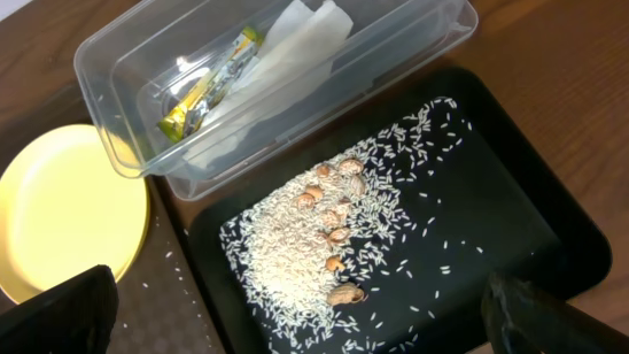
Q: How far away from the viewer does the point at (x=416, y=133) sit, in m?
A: around 0.331 m
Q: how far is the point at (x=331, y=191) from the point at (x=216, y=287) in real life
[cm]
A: around 13.4 cm
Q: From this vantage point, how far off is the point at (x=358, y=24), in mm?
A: around 361 mm
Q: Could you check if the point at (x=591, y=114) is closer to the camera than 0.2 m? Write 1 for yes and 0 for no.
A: 0
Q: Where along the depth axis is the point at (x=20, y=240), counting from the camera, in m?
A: around 0.374 m
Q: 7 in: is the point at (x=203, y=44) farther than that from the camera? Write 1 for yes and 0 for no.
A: 1
